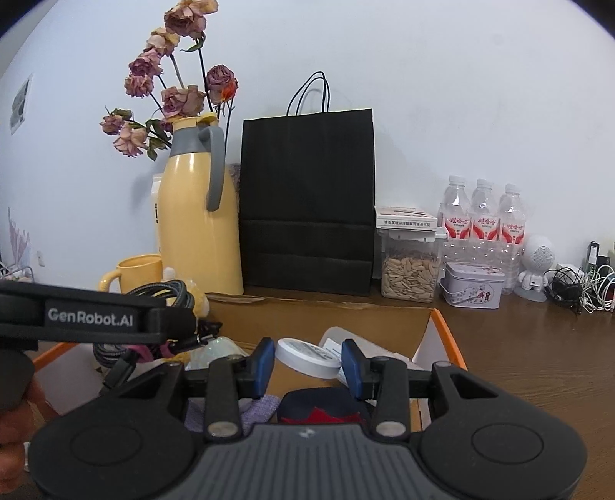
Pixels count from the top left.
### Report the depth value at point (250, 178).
509 mm

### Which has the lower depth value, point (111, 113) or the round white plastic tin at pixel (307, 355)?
the round white plastic tin at pixel (307, 355)

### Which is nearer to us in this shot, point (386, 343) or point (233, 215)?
point (386, 343)

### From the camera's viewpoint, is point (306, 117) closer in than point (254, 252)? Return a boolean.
true

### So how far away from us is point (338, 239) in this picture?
490 mm

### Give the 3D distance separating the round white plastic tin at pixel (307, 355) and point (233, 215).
366 mm

